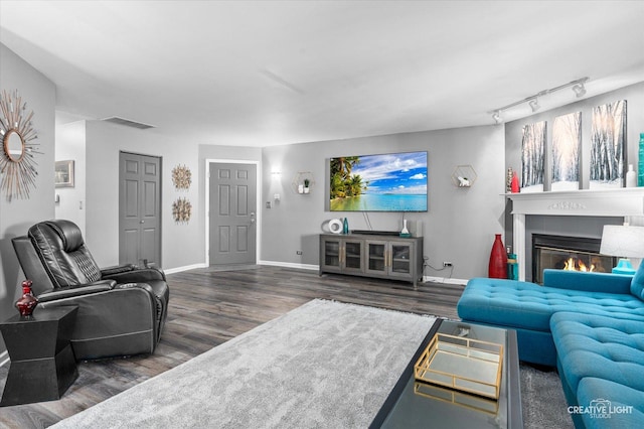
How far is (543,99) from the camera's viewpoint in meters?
3.82

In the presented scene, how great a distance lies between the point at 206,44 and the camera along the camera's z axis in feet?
8.52

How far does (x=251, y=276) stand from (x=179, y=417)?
391 cm

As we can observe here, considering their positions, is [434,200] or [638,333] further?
[434,200]

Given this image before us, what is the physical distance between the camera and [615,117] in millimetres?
3408

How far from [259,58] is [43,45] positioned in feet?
5.34

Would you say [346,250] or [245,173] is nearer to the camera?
[346,250]

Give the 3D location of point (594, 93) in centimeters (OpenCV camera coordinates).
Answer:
(287, -128, 361)

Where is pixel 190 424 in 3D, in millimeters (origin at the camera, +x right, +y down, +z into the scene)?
(-670, 1071, 1747)

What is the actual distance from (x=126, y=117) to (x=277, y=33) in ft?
10.7

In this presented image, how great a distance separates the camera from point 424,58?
111 inches

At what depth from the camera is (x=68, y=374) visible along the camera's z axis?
2207 millimetres

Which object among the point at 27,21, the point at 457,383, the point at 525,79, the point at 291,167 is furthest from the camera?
the point at 291,167

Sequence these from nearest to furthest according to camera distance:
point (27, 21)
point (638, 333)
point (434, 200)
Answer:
point (638, 333) → point (27, 21) → point (434, 200)

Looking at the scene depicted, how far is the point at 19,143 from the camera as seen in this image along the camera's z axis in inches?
113

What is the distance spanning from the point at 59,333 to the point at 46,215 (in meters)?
1.67

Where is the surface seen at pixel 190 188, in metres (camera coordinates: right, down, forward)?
(-2.42, -0.47, 6.32)

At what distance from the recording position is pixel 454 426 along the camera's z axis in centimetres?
120

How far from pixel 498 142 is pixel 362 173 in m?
2.08

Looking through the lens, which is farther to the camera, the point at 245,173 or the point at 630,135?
the point at 245,173

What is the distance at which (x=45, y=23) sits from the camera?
231cm

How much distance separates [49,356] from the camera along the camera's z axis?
2.06 metres

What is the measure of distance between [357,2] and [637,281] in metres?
2.82
